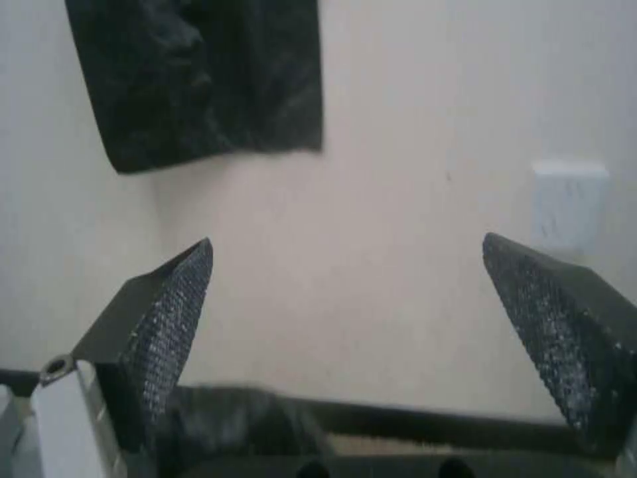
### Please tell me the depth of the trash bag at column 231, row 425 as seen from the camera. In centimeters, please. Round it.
Estimated at 33 centimeters.

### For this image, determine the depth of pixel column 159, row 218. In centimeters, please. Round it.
54 centimeters from the camera.

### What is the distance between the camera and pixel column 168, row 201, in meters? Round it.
0.52 meters, roughly.

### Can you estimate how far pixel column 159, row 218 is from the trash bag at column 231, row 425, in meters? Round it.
My estimate is 0.32 meters.

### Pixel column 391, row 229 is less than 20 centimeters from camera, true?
No.

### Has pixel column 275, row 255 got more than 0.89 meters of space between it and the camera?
No.

